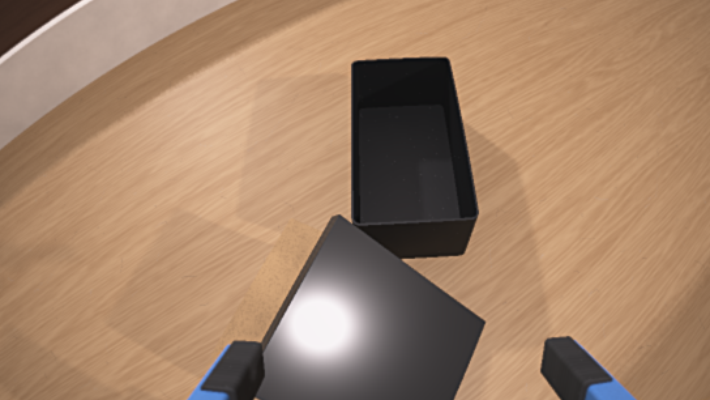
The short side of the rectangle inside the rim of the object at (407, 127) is 8.9cm.
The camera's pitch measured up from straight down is 30 deg.
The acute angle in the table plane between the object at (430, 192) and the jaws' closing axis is 88 deg.
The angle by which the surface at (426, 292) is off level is 38 deg.
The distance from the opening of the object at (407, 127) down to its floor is 6.7cm.
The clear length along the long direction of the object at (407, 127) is 16.7cm.
